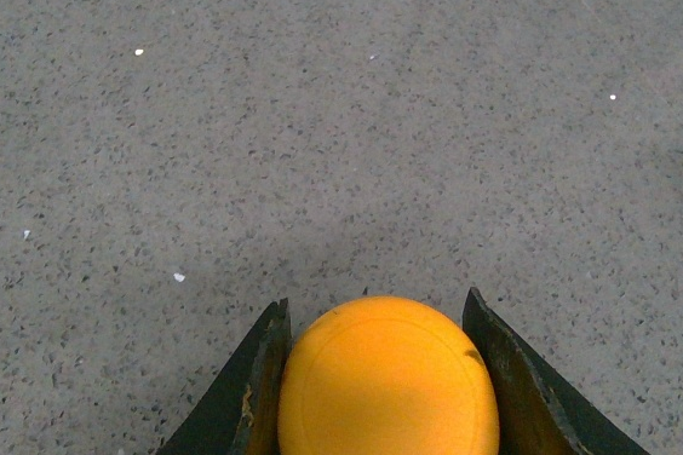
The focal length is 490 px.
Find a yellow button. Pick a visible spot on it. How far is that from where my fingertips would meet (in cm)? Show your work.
Where the fingertips would meet: pixel (366, 312), depth ≈ 10.2 cm
Yellow button: pixel (388, 403), depth ≈ 7.6 cm
Ahead = object depth - fingertip depth = 7.6 - 10.2 = -2.6 cm
Right of the fingertips ≈ 0.1 cm
Down from the fingertips ≈ 0.9 cm
Straight-line distance = √(ahead² + right² + down²) = √((-2.6)² + 0.1² + 0.9²) = 2.8 cm
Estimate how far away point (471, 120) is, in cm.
23.5
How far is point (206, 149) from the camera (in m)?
0.205
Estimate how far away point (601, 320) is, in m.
0.189
